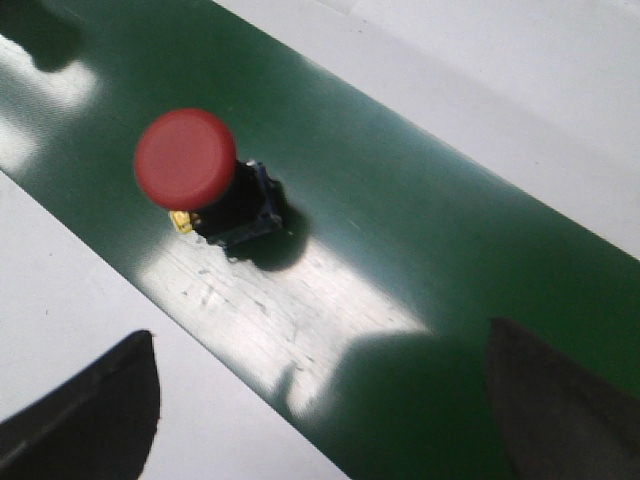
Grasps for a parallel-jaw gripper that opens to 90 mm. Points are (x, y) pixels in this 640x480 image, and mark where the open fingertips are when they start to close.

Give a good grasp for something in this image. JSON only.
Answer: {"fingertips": [[164, 238], [262, 128]]}

